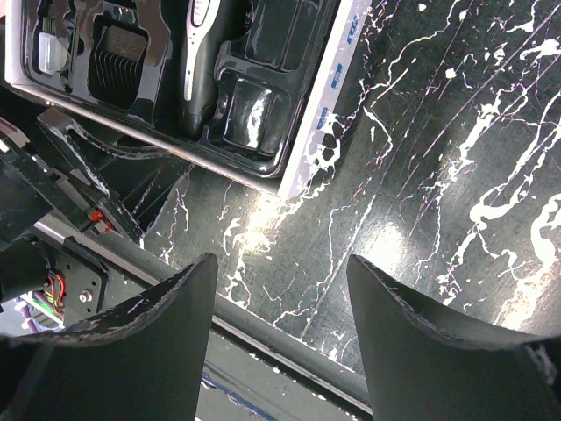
Prompt: Say the depth of the clipper near (200, 52). Answer in a sentence.
Response: In this image, the depth of the clipper near (200, 52) is roughly 9.4 inches.

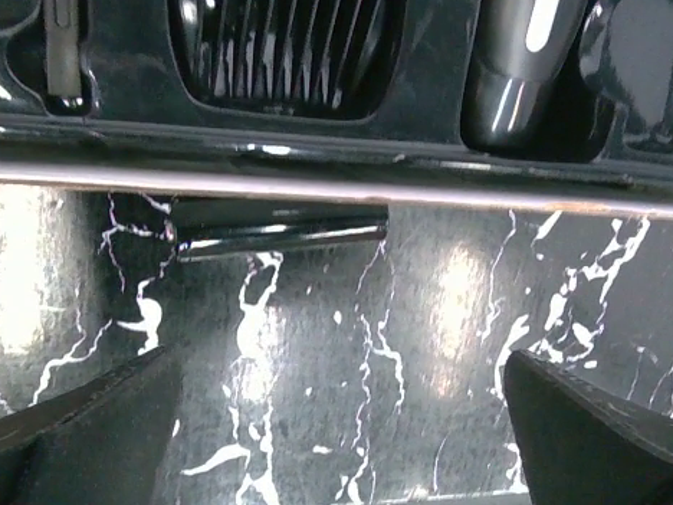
Prompt: Say the depth of the spot at pixel (419, 429). Answer in a sentence.
Response: In this image, the depth of the spot at pixel (419, 429) is roughly 8.8 inches.

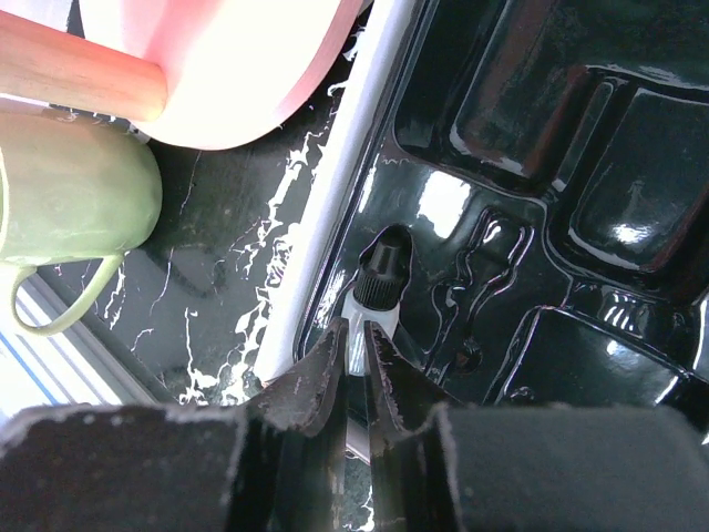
Prompt: Say the depth of the green mug near (67, 211). Answer in a sentence.
Response: In this image, the depth of the green mug near (67, 211) is roughly 8.7 inches.

